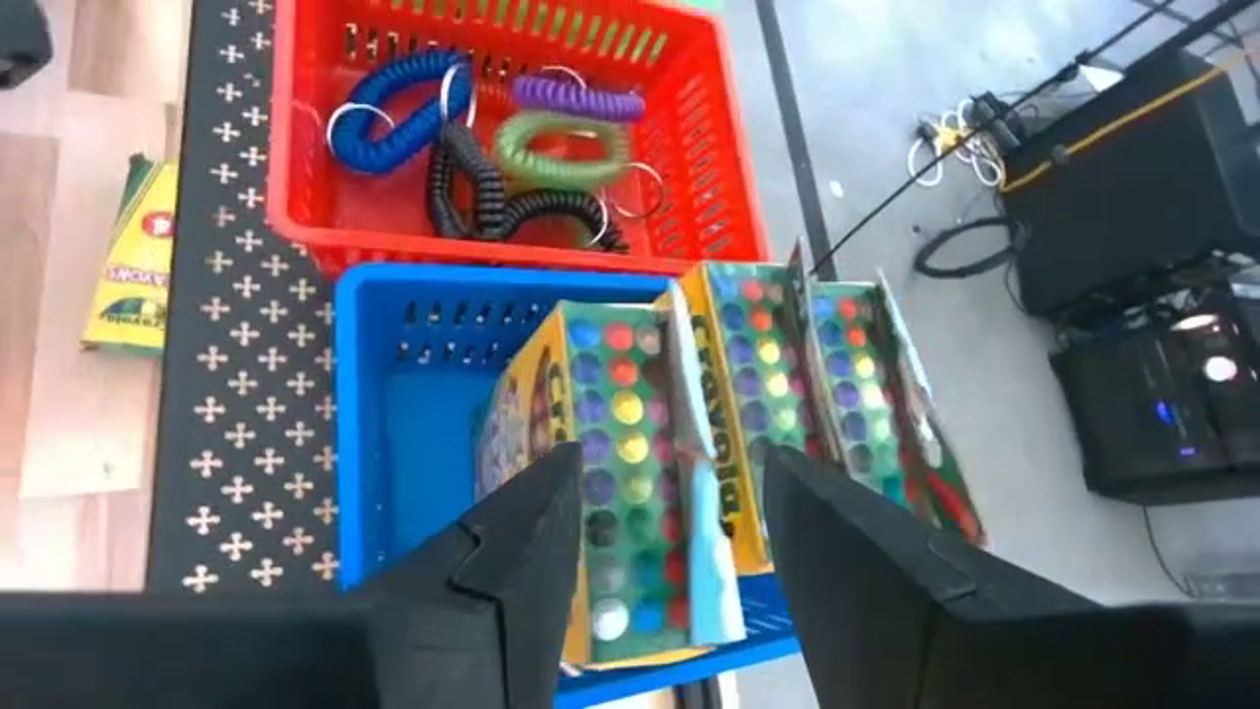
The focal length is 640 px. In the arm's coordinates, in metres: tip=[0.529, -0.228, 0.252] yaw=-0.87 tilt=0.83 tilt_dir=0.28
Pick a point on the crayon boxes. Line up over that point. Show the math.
Crayon boxes: at (739, 424)
Spot straight below the gripper: (640, 486)
Error right in the picture ≈ 0.026 m
Error up in the picture ≈ 0.016 m
Picture right, in the arm's axes = (cos(yaw), sin(yaw)) = (cos(-0.87), sin(-0.87)) = (0.645, -0.764)
Picture up, in the arm's axes = (-sin(yaw), cos(yaw)) = (0.764, 0.645)
Move = error right × picture right + error up × picture up = 0.026 × (0.645, -0.764) + 0.016 × (0.764, 0.645) = (0.029, -0.010) m
Goal = tip + move = (0.529, -0.228) + (0.029, -0.010) = (0.558, -0.238) m
Distance to move = √(0.029² + (-0.010)²) = 0.031 m
Lined up before moving (within 0.02 m)? 0.031 ≥ 0.02, so no
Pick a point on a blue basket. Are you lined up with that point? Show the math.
Blue basket: at (404, 424)
Spot straight below the gripper: (640, 486)
Error right in the picture ≈ -0.037 m
Error up in the picture ≈ 0.034 m
Picture right, in the arm's axes = (cos(yaw), sin(yaw)) = (cos(-0.87), sin(-0.87)) = (0.645, -0.764)
Picture up, in the arm's axes = (-sin(yaw), cos(yaw)) = (0.764, 0.645)
Move = error right × picture right + error up × picture up = -0.037 × (0.645, -0.764) + 0.034 × (0.764, 0.645) = (0.002, 0.050) m
Goal = tip + move = (0.529, -0.228) + (0.002, 0.050) = (0.531, -0.178) m
Distance to move = √(0.002² + 0.050²) = 0.050 m
Lined up (within 0.02 m)? 0.050 ≥ 0.02, so no
